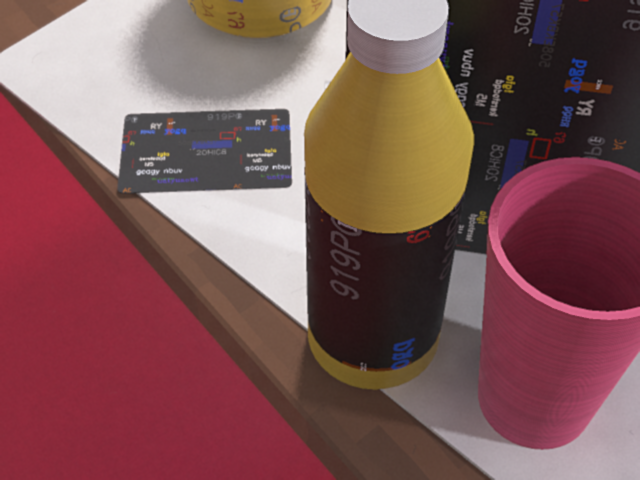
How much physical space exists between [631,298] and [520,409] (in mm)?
59

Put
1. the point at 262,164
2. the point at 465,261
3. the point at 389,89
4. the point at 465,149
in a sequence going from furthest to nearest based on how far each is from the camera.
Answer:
the point at 262,164
the point at 465,261
the point at 465,149
the point at 389,89

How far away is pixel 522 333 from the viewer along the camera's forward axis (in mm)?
342

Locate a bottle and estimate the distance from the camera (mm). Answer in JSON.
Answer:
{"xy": [384, 196], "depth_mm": 328}

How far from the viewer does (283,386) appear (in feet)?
1.415

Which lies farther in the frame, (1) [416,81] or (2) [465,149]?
(2) [465,149]

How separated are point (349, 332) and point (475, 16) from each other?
5.10 inches

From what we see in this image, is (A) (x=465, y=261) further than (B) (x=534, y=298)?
Yes

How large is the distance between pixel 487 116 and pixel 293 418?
0.502 feet

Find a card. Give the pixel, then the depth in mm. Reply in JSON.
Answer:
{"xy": [205, 151], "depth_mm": 510}

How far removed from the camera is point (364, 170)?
32.5 centimetres

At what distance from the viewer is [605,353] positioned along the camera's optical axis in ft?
1.103

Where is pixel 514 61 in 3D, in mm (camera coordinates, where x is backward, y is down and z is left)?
(-376, -67, -73)

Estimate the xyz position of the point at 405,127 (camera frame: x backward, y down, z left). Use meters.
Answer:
(-0.316, -0.035, -0.027)

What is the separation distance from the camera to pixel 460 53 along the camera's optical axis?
14.87 inches

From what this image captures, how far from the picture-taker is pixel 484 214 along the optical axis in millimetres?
448

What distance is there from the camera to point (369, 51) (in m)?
0.300

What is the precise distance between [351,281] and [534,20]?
0.114 metres

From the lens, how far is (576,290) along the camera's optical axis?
0.401 m
